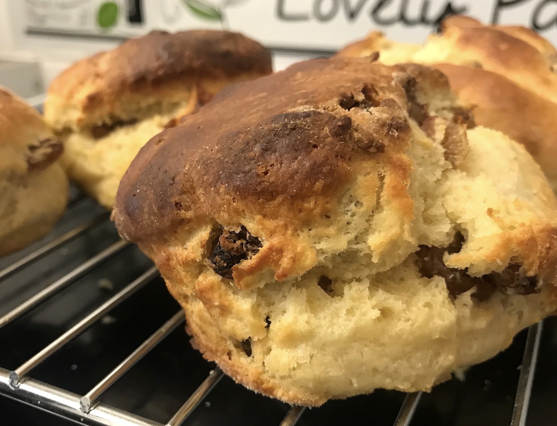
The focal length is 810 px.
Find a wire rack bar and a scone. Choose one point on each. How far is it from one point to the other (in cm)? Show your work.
Wire rack bar: pixel (80, 325), depth ≈ 17.9 cm
Scone: pixel (139, 97), depth ≈ 21.4 cm
Offset across the image ≈ 5.6 cm
Depth offset = 21.4 - 17.9 = 3.5 cm
Straight-line distance = sqrt(offset across the image^2 + depth offset^2) = sqrt(5.6^2 + 3.5^2) = 6.6 cm
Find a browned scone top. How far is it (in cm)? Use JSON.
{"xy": [263, 147], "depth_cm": 15.3}
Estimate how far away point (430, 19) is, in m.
0.279
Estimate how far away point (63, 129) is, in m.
0.219
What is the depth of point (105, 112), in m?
0.214
